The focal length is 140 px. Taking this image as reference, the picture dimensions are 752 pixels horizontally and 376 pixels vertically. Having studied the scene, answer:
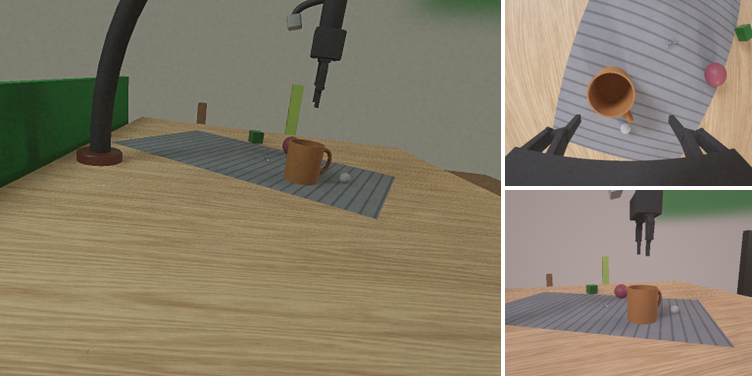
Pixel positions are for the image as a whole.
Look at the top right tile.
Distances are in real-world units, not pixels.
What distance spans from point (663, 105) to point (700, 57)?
0.147 metres

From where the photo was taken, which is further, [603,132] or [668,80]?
[603,132]

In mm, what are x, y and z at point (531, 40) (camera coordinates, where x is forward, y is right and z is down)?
(274, -231, -124)

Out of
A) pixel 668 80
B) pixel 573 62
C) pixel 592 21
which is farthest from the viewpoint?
pixel 668 80

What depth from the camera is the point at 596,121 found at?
0.338 m

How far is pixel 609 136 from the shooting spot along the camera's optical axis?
35.1 centimetres

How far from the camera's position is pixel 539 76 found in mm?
299

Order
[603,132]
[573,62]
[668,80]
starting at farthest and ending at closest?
1. [603,132]
2. [668,80]
3. [573,62]

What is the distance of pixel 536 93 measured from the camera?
0.309 meters

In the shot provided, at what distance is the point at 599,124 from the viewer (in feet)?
1.118

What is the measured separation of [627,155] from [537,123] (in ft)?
0.862

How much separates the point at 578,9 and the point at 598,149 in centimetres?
34.6

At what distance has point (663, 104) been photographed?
1.108 feet

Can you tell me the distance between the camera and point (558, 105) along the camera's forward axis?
0.320 m

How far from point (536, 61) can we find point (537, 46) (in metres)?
0.036

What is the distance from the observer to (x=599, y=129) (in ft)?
1.129

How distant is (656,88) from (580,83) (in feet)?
0.562

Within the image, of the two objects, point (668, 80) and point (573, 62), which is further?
point (668, 80)

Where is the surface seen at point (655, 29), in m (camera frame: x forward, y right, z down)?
(0.290, 0.061, -0.137)

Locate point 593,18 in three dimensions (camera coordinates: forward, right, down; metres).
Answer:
(0.274, -0.075, -0.160)

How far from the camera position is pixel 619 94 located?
0.319 metres

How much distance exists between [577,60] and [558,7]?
137mm
